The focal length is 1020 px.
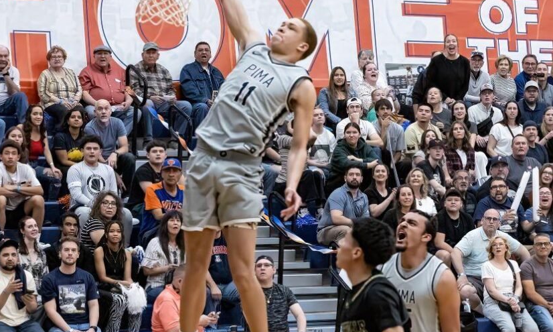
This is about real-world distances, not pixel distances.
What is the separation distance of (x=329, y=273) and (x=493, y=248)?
1.95 m

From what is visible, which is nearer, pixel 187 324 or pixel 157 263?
pixel 187 324

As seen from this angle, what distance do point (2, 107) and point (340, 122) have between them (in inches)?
174

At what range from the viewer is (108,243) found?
34.7 ft

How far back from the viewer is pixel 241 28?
602 centimetres

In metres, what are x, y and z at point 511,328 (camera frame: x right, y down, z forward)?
(2.61, 1.80, 11.38)

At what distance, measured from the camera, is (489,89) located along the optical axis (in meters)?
15.4

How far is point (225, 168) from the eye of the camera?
18.8 ft

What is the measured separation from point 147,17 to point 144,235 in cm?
449

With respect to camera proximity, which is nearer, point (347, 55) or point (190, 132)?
point (190, 132)

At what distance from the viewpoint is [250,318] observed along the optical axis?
5868 millimetres

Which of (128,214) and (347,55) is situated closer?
(128,214)

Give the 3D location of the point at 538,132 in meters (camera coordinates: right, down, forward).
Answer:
(3.95, -0.50, 15.39)

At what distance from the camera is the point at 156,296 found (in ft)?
34.9

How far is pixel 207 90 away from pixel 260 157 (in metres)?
9.07

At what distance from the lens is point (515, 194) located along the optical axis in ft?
43.8

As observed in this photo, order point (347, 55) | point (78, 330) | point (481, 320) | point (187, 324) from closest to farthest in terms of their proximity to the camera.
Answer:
point (187, 324)
point (78, 330)
point (481, 320)
point (347, 55)

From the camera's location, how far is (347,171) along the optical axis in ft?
39.9

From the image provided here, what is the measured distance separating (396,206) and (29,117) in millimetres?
4452

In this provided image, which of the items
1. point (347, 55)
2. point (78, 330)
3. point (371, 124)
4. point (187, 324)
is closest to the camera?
point (187, 324)

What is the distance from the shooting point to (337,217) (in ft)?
38.7

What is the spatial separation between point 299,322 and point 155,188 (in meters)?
2.32

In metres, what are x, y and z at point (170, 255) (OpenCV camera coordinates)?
(-1.11, 0.93, 10.74)
